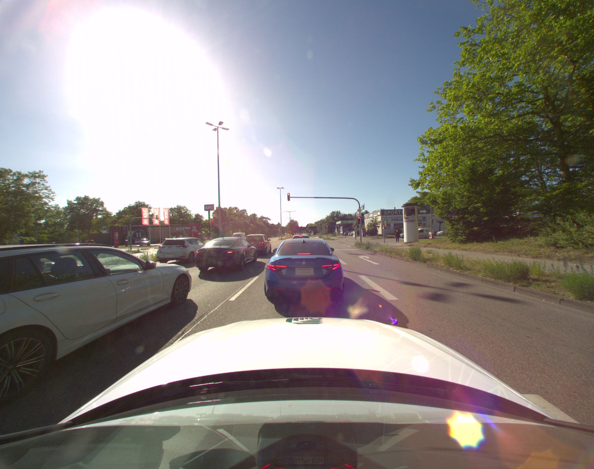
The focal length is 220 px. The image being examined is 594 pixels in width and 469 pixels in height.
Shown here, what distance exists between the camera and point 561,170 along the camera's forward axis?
1176 centimetres

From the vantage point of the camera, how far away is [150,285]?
3.92 m

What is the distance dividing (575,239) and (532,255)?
4.70 feet

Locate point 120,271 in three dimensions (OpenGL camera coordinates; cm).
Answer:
(-271, -57, -334)

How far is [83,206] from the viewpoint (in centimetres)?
7488

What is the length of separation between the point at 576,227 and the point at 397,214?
4726 cm

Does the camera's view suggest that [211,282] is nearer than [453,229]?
Yes

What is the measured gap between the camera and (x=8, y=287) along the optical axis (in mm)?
2171

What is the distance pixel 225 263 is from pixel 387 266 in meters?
7.05

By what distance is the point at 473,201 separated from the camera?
1377 cm

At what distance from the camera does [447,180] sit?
767 inches

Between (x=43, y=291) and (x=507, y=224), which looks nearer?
(x=43, y=291)

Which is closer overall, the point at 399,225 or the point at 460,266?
the point at 460,266

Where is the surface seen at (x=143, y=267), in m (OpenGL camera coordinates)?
(-2.86, -0.61, -4.04)

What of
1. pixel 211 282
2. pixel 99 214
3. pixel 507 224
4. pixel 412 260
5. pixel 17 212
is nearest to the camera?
pixel 211 282

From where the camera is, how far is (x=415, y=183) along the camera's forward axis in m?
24.4

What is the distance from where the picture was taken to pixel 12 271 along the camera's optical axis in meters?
2.30

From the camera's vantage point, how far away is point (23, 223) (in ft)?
66.3

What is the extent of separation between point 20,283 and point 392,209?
193 feet

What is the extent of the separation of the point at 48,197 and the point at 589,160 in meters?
39.4

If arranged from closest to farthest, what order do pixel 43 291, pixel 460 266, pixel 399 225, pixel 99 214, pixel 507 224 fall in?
pixel 43 291, pixel 460 266, pixel 507 224, pixel 399 225, pixel 99 214

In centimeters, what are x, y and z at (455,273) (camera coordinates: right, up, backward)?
(555, -143, -799)

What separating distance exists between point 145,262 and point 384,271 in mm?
7971
